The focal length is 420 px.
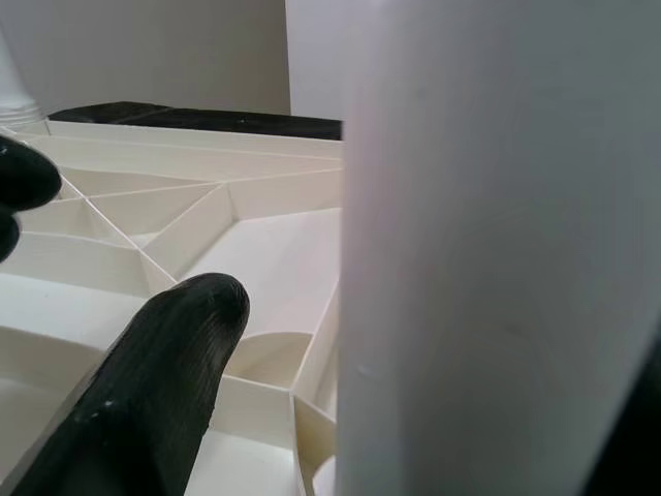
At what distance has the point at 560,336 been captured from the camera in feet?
0.147

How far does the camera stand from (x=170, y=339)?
0.226 feet

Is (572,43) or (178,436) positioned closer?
(572,43)

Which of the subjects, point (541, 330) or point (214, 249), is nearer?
point (541, 330)

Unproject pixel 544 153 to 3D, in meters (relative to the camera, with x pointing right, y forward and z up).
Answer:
(0.018, 0.036, 0.008)

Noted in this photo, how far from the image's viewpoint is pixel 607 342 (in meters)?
0.046

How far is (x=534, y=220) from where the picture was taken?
0.038 m

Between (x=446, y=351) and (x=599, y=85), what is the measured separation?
2.8 cm

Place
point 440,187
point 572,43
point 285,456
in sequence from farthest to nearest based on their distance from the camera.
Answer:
point 285,456, point 440,187, point 572,43

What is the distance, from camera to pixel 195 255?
24.3 centimetres

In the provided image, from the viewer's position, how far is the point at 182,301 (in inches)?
3.02

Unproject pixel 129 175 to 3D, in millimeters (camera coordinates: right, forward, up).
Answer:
(-143, 298, 49)

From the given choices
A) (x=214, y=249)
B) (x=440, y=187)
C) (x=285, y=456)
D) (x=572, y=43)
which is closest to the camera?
(x=572, y=43)

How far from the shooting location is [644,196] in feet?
0.127

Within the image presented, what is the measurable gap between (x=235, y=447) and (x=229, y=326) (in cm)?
7.0

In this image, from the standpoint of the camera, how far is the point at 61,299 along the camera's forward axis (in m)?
0.203

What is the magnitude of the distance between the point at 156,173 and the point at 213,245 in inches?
4.35

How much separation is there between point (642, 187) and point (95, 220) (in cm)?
26.9

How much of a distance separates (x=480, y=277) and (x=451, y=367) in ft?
0.034

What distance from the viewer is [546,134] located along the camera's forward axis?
0.035m

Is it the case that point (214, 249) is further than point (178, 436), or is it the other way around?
point (214, 249)

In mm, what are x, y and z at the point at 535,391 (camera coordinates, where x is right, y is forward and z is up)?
(24, 48, -17)
